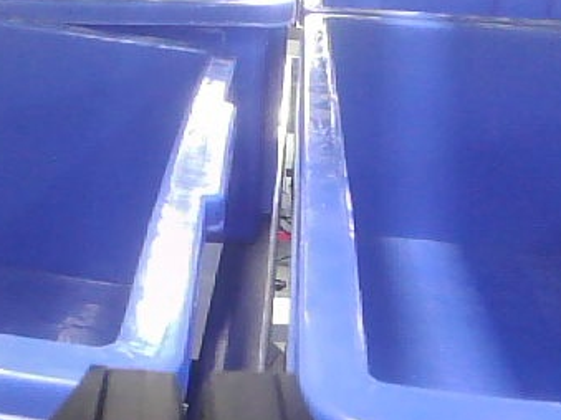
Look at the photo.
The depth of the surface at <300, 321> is 209 mm.
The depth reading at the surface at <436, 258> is 622 mm.
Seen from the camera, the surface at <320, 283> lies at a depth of 226 mm.
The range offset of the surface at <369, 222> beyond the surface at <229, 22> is 143 mm.
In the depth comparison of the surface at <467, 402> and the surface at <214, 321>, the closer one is the surface at <467, 402>.
